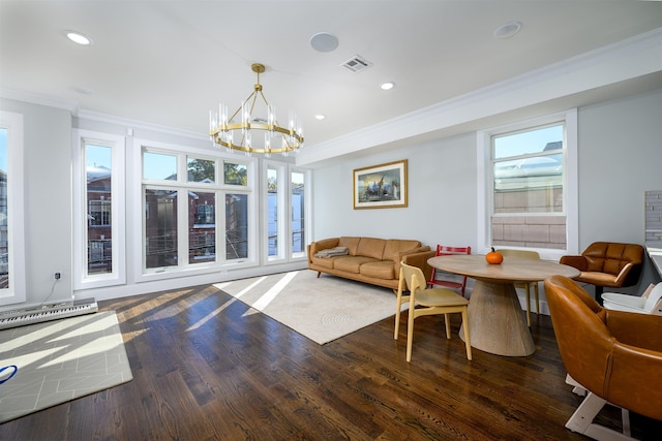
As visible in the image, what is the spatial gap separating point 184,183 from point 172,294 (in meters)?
2.00

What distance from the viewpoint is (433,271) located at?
4066mm

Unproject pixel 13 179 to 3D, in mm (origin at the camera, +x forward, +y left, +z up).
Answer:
(3326, 3975, 519)

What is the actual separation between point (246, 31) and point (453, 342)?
11.2ft

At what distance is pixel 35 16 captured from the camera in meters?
2.08

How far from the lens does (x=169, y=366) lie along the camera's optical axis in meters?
2.25

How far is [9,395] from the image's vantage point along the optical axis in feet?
6.13

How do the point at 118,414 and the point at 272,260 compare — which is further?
the point at 272,260

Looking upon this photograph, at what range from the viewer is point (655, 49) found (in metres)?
2.33

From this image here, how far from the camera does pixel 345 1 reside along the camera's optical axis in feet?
6.42

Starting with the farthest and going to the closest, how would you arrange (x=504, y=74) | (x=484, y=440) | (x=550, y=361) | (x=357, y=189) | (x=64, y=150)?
1. (x=357, y=189)
2. (x=64, y=150)
3. (x=504, y=74)
4. (x=550, y=361)
5. (x=484, y=440)

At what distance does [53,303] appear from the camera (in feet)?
11.5

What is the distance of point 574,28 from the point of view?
226cm

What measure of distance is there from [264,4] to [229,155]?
3810mm

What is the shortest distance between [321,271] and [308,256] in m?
0.46

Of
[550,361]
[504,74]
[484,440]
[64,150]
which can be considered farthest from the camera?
[64,150]

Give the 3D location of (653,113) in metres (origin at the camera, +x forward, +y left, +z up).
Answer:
(2.70, -3.28, 1.09)

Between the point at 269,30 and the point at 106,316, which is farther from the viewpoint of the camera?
the point at 106,316

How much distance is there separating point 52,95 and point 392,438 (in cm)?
526

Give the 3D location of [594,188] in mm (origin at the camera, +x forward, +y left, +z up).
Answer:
(3020, -2997, 365)

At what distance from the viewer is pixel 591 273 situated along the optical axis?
276 cm

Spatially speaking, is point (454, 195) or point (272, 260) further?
point (272, 260)

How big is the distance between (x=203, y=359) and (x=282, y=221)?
4.18 m
